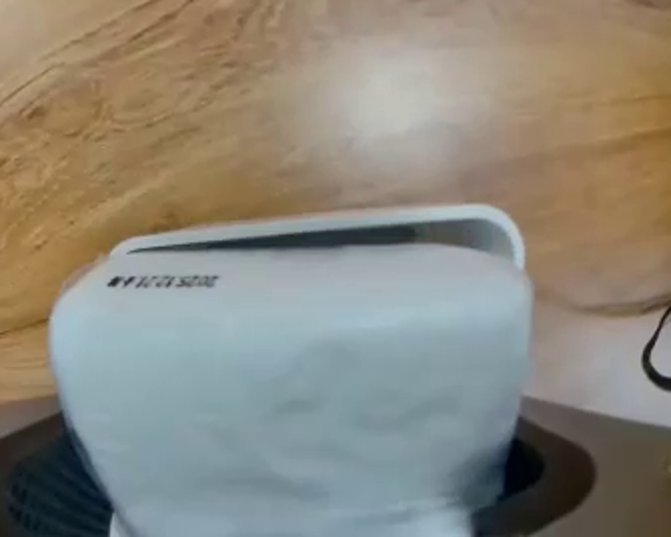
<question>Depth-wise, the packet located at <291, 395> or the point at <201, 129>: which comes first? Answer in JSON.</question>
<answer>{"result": "packet located at <291, 395>"}</answer>
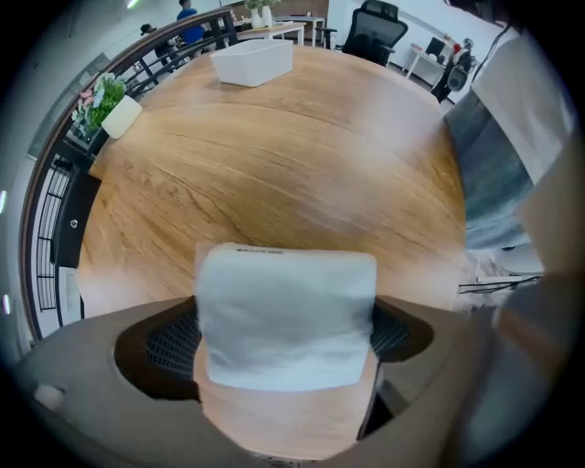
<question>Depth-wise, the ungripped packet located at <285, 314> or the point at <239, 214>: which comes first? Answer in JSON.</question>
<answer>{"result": "ungripped packet located at <285, 314>"}</answer>
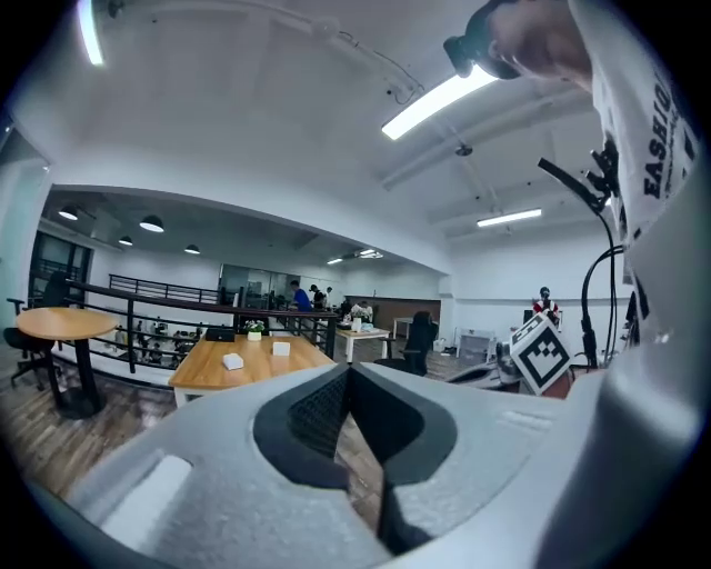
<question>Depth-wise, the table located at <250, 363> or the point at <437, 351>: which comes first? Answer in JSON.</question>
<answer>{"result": "table located at <250, 363>"}</answer>
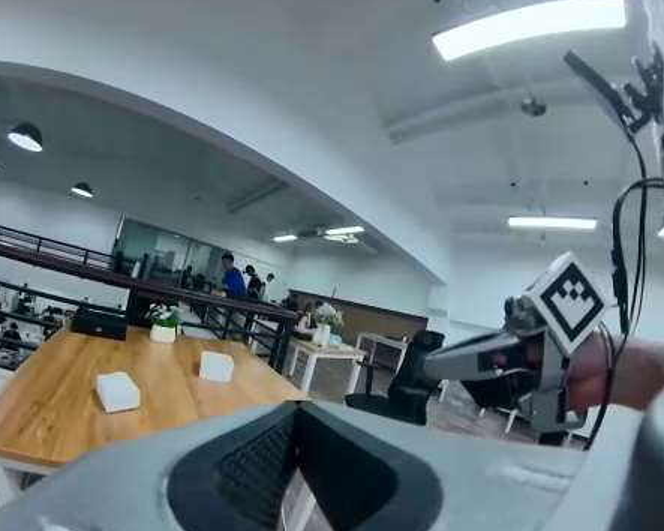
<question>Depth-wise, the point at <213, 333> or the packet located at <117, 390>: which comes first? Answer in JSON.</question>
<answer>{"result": "packet located at <117, 390>"}</answer>
